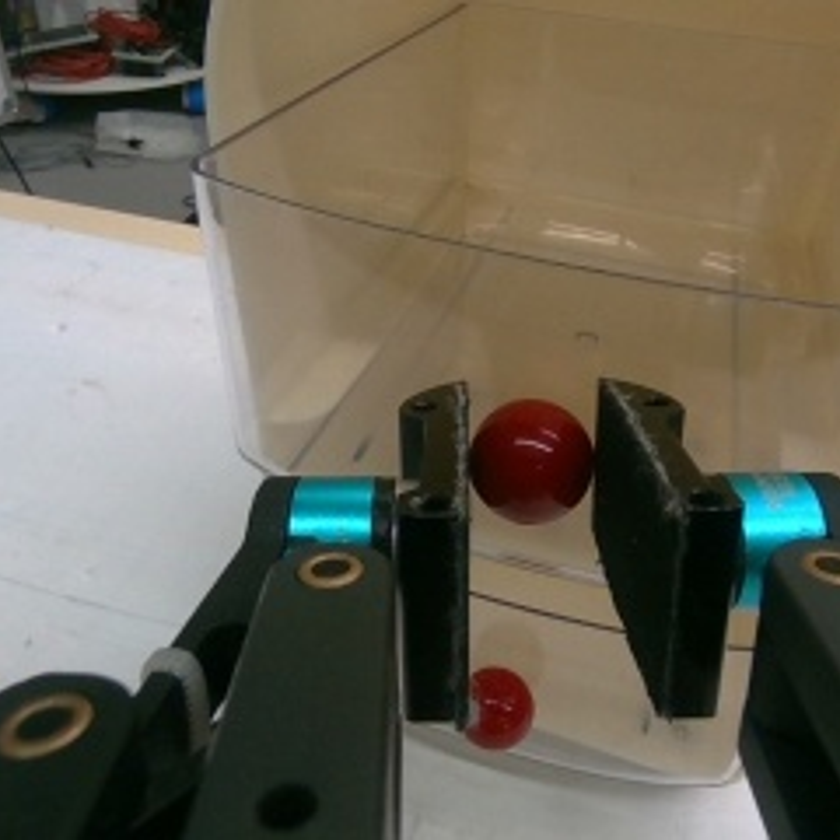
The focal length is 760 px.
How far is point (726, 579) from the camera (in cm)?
7.8
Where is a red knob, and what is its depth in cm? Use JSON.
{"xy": [530, 460], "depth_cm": 11.3}
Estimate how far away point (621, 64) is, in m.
0.28
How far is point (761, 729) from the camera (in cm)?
7.3
